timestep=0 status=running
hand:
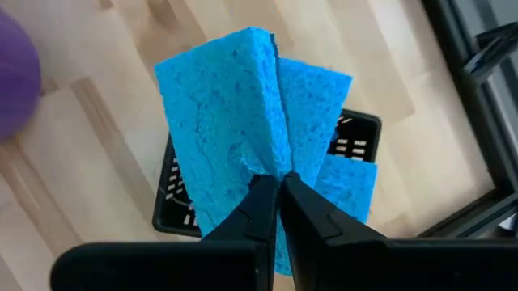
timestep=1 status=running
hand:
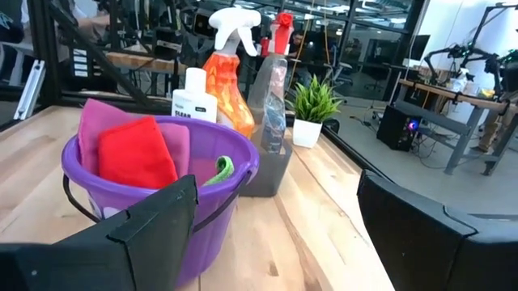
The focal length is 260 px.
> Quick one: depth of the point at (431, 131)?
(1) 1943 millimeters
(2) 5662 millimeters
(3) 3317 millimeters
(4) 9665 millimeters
(3) 3317 millimeters
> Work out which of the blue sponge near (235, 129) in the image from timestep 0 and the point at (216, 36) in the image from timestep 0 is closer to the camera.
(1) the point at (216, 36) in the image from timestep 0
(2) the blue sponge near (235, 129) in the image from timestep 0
(2) the blue sponge near (235, 129) in the image from timestep 0
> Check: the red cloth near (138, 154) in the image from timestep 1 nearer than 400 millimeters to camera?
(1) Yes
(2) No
(1) Yes
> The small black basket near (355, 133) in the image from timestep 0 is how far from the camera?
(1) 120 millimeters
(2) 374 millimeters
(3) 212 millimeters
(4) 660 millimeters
(3) 212 millimeters
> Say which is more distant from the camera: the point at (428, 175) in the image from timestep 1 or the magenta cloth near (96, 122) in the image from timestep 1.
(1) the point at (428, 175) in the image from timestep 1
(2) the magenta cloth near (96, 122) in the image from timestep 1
(1) the point at (428, 175) in the image from timestep 1
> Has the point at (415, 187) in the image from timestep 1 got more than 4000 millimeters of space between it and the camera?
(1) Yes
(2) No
(2) No
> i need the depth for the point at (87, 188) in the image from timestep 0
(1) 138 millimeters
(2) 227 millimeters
(2) 227 millimeters
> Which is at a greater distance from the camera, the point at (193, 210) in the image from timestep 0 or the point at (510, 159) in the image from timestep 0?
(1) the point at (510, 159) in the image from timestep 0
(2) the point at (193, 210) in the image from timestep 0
(1) the point at (510, 159) in the image from timestep 0
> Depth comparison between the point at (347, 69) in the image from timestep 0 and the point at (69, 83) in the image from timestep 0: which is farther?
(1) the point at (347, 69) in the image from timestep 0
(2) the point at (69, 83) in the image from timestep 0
(1) the point at (347, 69) in the image from timestep 0
